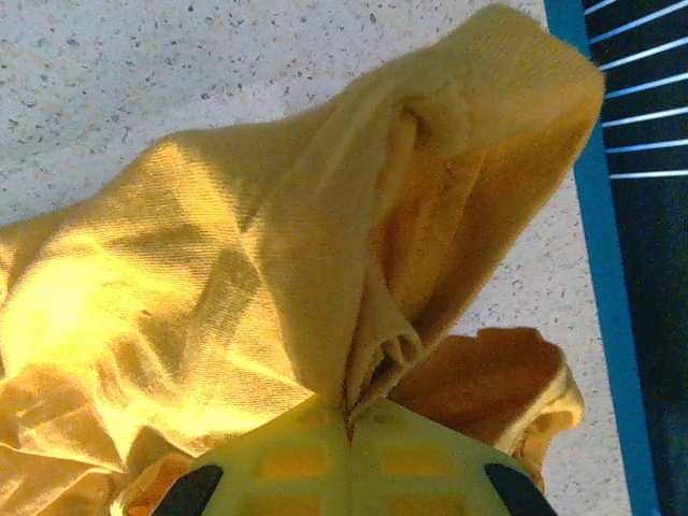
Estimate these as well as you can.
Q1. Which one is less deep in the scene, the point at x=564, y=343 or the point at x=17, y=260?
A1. point at x=17, y=260

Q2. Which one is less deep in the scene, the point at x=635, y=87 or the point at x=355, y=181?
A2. point at x=355, y=181

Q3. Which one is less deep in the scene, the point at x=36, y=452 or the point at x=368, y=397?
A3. point at x=368, y=397

